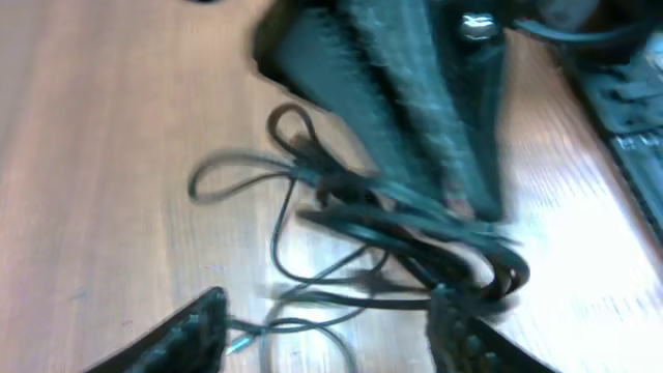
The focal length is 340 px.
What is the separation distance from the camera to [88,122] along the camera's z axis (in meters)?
0.475

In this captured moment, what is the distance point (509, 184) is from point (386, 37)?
315mm

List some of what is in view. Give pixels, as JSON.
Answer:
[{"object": "cables", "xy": [342, 217]}]

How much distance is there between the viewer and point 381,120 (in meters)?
0.087

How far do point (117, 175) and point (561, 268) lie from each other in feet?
1.683

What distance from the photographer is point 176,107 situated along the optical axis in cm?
45.8

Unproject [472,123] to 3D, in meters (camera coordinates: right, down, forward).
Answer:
(0.036, -0.016, 0.087)

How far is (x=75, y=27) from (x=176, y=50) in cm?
22.1

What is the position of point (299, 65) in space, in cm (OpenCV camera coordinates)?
(-1.0, -3.8, 10.5)

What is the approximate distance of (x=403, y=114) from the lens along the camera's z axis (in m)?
0.090

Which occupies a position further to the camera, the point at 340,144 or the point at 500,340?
the point at 340,144

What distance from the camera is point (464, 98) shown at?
0.301ft

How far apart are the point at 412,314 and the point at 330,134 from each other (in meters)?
0.217

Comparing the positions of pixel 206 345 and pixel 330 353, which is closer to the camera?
pixel 206 345

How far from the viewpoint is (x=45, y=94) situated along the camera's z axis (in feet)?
1.678

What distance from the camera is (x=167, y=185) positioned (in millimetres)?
413

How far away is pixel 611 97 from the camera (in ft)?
1.093

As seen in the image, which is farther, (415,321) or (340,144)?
(340,144)
